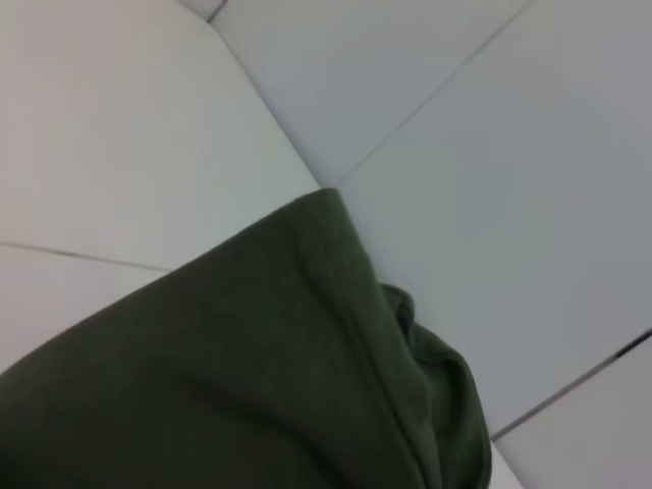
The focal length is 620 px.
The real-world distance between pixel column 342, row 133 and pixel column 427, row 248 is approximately 209 mm.
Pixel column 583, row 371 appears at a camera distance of 655 mm.
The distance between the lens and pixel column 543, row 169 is 706 mm.
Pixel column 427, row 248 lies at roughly 766 mm from the camera.
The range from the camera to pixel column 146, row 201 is 487 mm.
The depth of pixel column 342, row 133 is 859 mm.
